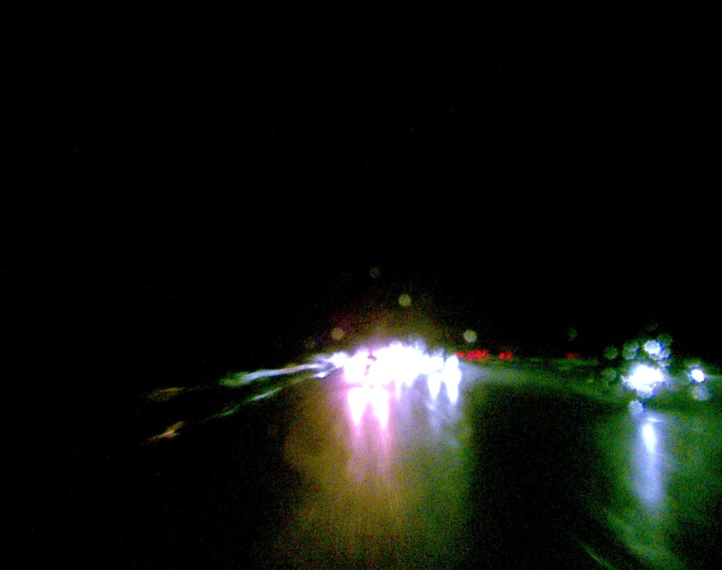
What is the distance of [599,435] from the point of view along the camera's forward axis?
10.2 meters

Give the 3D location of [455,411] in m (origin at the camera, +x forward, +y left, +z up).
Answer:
(14.90, -2.53, -3.37)

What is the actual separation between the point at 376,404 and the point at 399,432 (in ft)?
19.6

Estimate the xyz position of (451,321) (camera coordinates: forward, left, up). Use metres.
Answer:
(3.45, -0.55, -0.22)

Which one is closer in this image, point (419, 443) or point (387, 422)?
point (419, 443)

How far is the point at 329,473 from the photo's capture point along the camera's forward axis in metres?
7.69

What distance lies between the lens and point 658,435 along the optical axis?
32.2ft

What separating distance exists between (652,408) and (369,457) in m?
8.98

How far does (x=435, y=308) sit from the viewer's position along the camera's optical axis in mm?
3389

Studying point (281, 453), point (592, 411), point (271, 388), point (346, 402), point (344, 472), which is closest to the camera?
point (344, 472)

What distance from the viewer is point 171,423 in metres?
13.5

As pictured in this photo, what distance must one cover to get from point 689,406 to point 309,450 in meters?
10.6

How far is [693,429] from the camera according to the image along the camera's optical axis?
1049 centimetres

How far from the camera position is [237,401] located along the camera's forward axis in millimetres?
20132

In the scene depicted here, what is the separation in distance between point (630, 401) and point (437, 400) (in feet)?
18.7

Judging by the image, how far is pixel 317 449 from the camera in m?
9.61

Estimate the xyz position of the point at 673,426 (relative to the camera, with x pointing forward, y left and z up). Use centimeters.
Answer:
(1091, -620, -278)

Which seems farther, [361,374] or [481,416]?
[361,374]

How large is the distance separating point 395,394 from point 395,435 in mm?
10628

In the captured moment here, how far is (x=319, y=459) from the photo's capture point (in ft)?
28.5

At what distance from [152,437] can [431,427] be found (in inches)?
240

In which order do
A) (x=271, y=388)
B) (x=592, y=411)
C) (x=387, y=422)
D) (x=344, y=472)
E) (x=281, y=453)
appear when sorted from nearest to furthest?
(x=344, y=472), (x=281, y=453), (x=387, y=422), (x=592, y=411), (x=271, y=388)
